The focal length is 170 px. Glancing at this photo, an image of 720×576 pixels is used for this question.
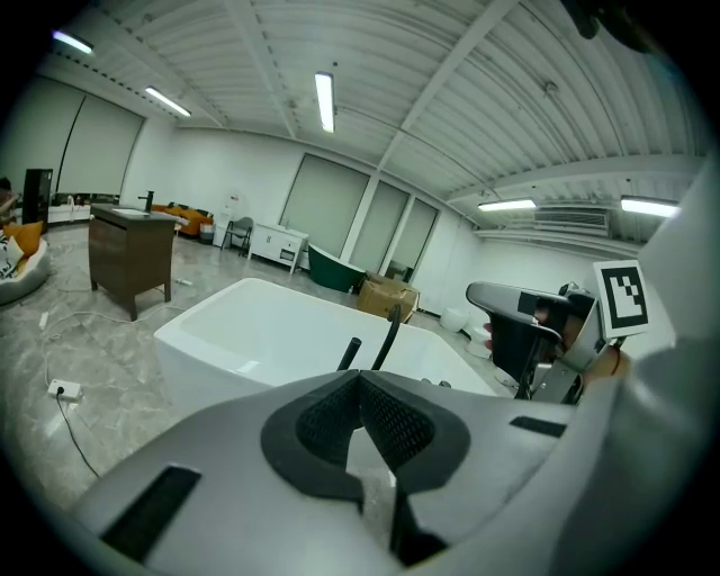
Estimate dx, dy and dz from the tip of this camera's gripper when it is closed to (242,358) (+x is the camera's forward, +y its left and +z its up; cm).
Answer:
(32.5, 36.2, -16.0)

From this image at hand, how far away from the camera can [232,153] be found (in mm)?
2801

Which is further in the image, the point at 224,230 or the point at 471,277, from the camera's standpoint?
the point at 471,277

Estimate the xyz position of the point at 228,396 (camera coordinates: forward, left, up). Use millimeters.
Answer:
(395, 402, -335)

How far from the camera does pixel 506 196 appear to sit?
2269mm

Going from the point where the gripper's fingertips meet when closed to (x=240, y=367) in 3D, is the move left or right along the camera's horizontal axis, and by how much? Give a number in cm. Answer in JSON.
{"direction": "left", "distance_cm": 34.7}

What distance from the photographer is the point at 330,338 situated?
1.11 meters

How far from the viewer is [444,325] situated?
3.73m

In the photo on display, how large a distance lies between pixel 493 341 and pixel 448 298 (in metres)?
4.66

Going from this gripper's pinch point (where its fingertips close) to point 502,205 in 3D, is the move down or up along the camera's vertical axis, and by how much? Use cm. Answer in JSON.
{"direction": "up", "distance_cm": 149.4}

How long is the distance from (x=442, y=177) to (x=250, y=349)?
4.06 meters

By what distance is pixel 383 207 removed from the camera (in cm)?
373.1

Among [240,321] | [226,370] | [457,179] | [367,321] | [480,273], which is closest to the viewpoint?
[226,370]

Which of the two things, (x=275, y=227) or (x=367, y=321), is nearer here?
(x=367, y=321)

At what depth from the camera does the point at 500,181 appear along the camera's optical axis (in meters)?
2.02

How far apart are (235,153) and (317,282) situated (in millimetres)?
3720

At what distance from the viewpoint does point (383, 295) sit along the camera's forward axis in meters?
2.56

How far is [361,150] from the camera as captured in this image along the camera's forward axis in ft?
9.93

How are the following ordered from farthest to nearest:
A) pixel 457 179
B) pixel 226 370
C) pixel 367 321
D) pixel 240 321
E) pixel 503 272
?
pixel 503 272
pixel 457 179
pixel 367 321
pixel 240 321
pixel 226 370

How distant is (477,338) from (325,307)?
118.83 inches

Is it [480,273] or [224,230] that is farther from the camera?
[480,273]

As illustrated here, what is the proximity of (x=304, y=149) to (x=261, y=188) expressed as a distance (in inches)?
51.76

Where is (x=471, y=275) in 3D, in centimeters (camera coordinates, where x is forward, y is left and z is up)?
(401.3, -297.9, 34.8)

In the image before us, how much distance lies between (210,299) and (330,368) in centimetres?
85.6

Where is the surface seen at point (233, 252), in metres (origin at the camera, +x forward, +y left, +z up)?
(3.117, 2.690, 0.764)

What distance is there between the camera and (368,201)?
3.62 m

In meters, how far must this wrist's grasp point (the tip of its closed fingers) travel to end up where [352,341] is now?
0.33
